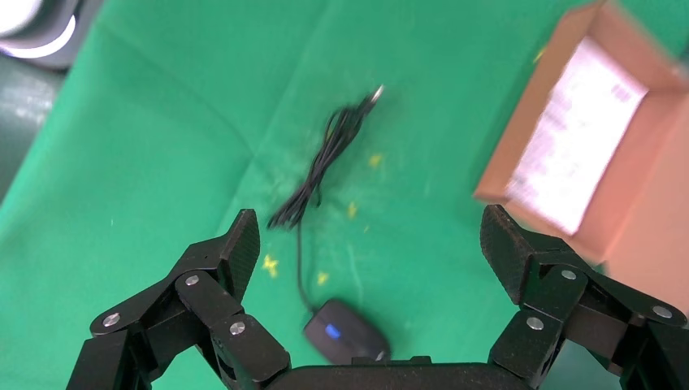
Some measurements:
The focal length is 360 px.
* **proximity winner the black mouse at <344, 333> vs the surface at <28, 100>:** The surface at <28, 100>
